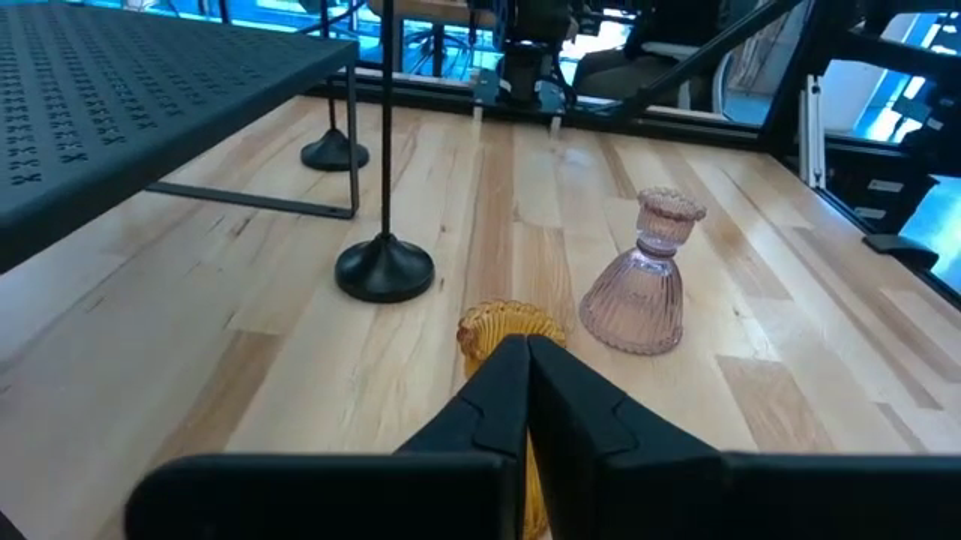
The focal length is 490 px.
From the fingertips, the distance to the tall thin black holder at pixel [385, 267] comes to 239 millimeters.
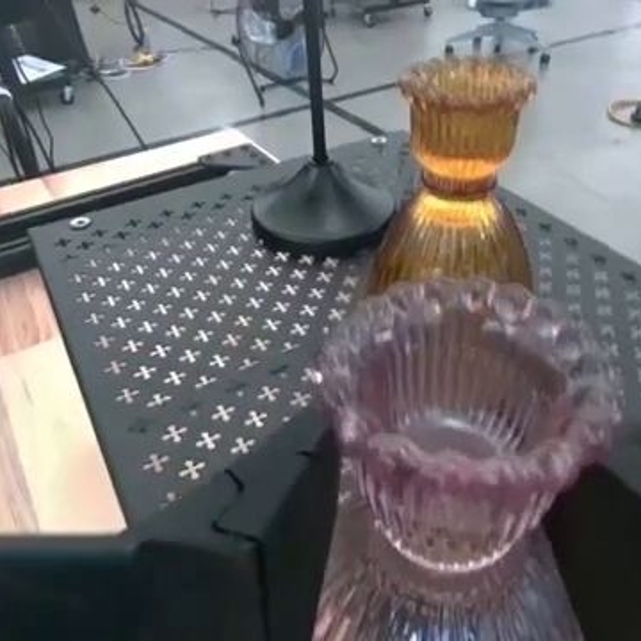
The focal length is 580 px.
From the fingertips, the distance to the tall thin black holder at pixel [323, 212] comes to 162 millimeters.
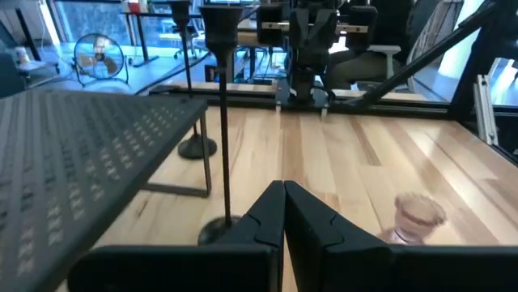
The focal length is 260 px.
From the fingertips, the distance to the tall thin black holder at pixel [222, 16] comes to 154 millimeters.
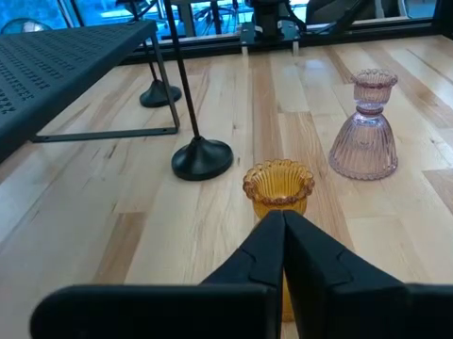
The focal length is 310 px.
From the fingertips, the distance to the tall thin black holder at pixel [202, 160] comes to 235 millimeters.
